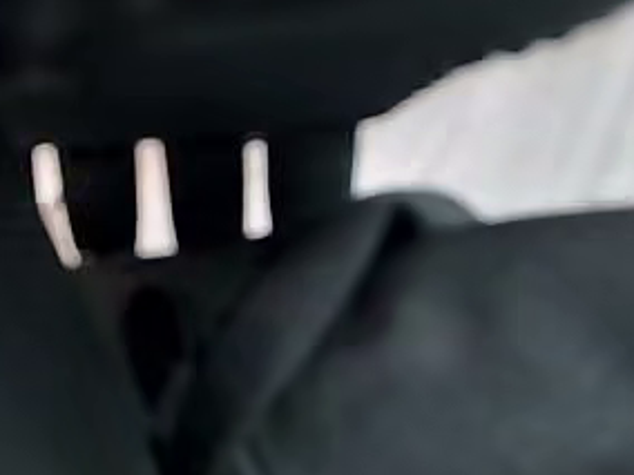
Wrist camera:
Estimate depth: the surface at (65, 228). In centimetres, please.
Answer: 13.3 cm
Estimate depth: the surface at (177, 253). In centimetres, please.
Answer: 13.5 cm
Estimate depth: the surface at (244, 333). In centimetres, please.
Answer: 12.1 cm
Estimate depth: the surface at (166, 199). In centimetres, please.
Answer: 13.6 cm
